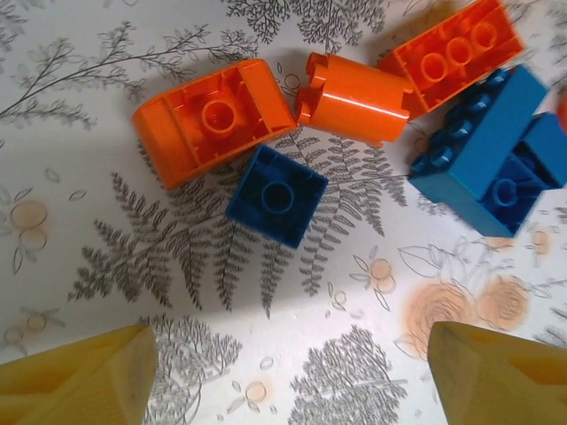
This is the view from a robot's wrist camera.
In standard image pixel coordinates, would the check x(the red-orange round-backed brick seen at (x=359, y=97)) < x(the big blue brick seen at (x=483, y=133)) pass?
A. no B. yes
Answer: B
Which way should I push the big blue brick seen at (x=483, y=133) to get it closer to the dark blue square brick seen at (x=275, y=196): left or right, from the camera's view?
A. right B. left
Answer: B
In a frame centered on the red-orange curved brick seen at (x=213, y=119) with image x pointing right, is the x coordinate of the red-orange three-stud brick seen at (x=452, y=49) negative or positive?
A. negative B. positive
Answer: B
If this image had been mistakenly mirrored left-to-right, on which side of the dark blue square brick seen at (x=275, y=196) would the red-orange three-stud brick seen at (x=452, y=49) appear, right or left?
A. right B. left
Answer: B
